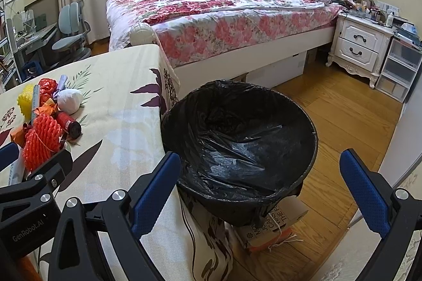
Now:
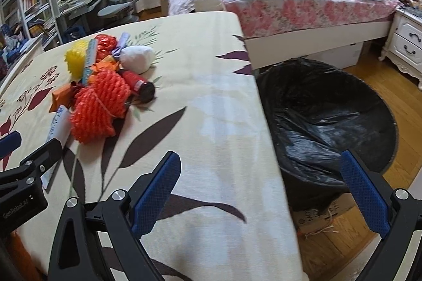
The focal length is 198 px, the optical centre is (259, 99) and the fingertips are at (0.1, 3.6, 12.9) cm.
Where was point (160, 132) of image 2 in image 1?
[84, 162]
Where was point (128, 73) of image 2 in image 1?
[62, 114]
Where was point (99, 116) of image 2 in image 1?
[41, 151]
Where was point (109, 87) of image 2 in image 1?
[45, 128]
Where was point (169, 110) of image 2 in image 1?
[90, 143]
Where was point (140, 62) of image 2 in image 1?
[70, 104]
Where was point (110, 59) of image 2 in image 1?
[50, 102]
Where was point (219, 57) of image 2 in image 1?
[132, 93]
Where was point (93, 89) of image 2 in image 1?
[35, 130]
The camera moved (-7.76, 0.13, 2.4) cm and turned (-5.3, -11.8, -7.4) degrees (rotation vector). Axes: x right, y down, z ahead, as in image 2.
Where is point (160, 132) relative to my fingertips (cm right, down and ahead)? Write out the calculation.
In image 1: (84, 162)
Lens distortion: too large to triangulate
Depth ~ 16.6 cm
Right of the camera ~ -9.2 cm
Down from the camera ~ 3.1 cm
From the fingertips = (right, down, depth) - fingertips = (-9.2, 3.1, 16.6) - (0.1, 3.6, 12.9) = (-9.3, -0.5, 3.7) cm
Is that point where the fingertips would close? no
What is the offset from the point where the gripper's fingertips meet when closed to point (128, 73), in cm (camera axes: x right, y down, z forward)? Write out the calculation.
In image 1: (62, 114)
Lens distortion: too large to triangulate
Depth ~ 19.4 cm
Right of the camera ~ -15.3 cm
Down from the camera ~ -3.0 cm
From the fingertips = (right, down, depth) - fingertips = (-15.3, -3.0, 19.4) - (0.1, 3.6, 12.9) = (-15.4, -6.6, 6.5) cm
Is that point where the fingertips would close? no
